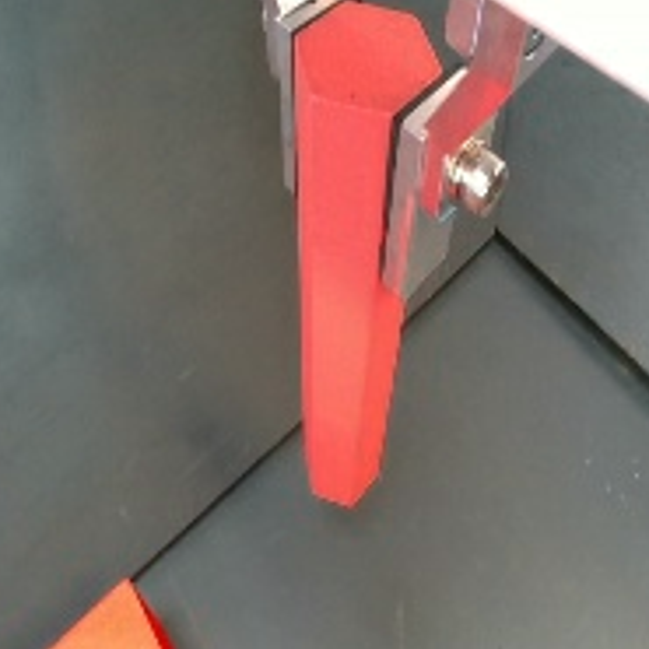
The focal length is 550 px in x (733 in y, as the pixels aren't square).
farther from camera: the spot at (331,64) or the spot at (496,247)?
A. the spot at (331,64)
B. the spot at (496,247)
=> B. the spot at (496,247)
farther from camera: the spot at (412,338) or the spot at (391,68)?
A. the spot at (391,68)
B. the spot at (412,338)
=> B. the spot at (412,338)
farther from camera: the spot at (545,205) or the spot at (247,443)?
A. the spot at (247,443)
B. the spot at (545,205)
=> B. the spot at (545,205)
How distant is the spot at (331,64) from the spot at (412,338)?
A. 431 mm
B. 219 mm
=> B. 219 mm
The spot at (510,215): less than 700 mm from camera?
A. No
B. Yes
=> B. Yes
